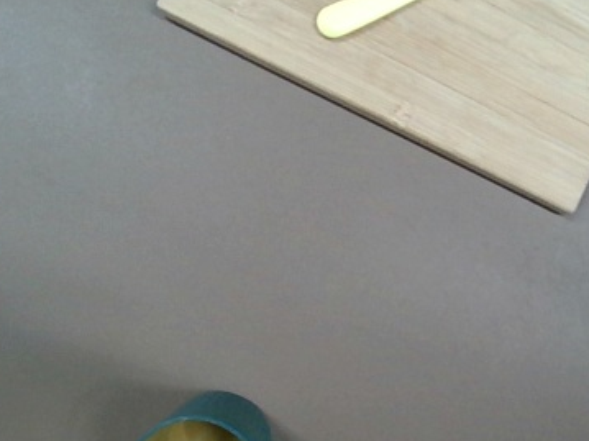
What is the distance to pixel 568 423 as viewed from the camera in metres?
0.446

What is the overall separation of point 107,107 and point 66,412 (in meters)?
0.219

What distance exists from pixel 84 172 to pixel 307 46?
0.594 ft

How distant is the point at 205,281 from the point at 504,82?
10.15 inches

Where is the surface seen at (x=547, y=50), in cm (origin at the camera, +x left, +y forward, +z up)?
(-18.3, 45.6, 12.4)

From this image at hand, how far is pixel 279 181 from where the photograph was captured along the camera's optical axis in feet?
1.543

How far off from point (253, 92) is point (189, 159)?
0.067 metres

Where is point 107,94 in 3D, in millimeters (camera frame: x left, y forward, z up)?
(130, 481, 88)

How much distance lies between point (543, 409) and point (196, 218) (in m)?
0.293

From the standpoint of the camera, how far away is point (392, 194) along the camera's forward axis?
0.466 m

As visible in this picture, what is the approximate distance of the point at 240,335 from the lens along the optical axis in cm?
46.2

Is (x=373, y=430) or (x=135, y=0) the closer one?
(x=373, y=430)

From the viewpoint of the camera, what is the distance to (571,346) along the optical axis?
17.74 inches

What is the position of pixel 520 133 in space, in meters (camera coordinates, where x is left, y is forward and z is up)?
(-0.164, 0.452, 0.063)

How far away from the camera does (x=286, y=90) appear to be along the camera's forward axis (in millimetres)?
476

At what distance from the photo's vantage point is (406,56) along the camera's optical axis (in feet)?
1.505

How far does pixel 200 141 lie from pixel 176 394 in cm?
18.2

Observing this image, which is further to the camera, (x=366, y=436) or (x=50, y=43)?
(x=50, y=43)

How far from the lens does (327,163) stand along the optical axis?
47.0cm

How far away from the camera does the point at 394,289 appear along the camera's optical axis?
18.12 inches
